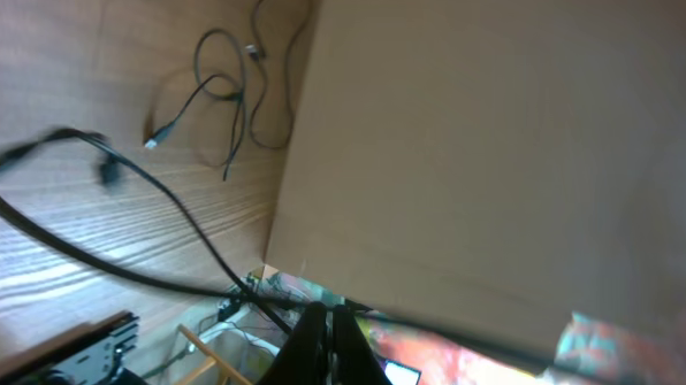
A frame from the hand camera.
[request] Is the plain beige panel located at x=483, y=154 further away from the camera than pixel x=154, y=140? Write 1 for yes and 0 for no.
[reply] 1
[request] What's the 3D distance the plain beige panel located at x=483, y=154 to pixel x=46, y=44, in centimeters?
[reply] 67.3 centimeters
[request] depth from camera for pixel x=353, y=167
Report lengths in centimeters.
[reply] Looks like 81.4 centimeters.
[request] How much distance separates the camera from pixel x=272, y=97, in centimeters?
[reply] Depth: 72.9 centimeters.
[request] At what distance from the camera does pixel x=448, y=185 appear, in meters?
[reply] It's about 0.752 meters away.
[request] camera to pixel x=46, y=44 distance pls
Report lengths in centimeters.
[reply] It's 34.8 centimeters away.
